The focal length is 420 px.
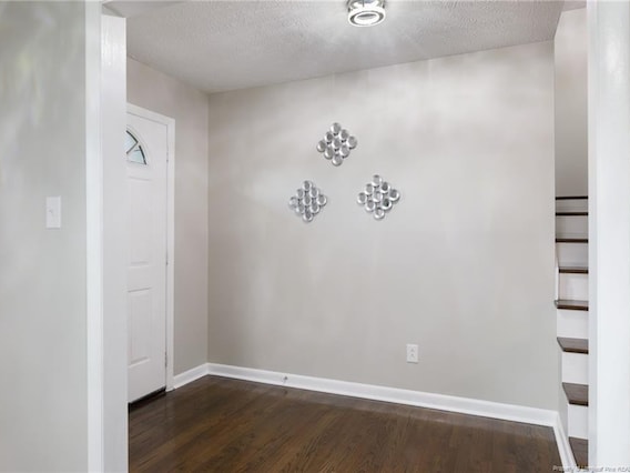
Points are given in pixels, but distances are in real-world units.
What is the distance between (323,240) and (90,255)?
207 cm

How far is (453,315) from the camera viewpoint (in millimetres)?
3065

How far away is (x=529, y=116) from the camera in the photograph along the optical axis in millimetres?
2844

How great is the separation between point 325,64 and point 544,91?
60.2 inches

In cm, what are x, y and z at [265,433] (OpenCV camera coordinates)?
(-32, 126, 272)

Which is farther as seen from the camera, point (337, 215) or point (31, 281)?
point (337, 215)

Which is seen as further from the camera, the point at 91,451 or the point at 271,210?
the point at 271,210

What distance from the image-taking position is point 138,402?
318 cm

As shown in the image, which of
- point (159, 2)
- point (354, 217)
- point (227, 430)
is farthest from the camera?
point (354, 217)

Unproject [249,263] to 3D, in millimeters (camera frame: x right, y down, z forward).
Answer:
(-581, 239, 3741)

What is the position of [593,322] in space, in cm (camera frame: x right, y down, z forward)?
(71, 22, 107)

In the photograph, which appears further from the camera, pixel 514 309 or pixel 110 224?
pixel 514 309

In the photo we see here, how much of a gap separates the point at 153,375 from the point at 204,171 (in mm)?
1788

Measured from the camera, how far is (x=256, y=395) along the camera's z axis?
11.0 feet

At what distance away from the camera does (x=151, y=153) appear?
3304mm

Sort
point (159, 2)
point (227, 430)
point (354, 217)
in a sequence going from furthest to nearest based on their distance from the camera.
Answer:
1. point (354, 217)
2. point (227, 430)
3. point (159, 2)

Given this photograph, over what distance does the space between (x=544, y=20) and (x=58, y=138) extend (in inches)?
104

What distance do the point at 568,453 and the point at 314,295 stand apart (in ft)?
6.42

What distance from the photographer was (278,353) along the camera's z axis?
143 inches

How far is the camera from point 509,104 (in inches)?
114

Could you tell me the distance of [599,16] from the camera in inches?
41.4

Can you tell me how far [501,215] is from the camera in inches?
115

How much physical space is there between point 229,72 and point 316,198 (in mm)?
1210
